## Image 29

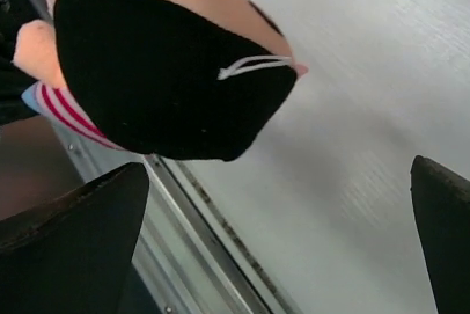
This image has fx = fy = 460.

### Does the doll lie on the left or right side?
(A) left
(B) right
A

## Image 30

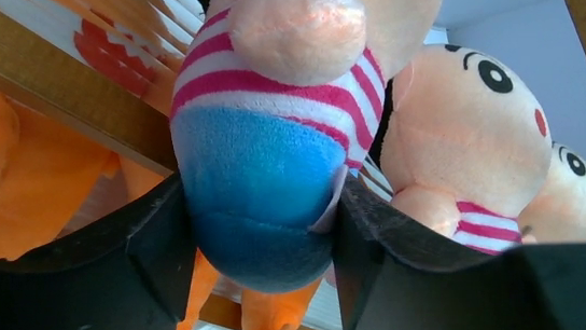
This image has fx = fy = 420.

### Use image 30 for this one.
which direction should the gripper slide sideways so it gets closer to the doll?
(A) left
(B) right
B

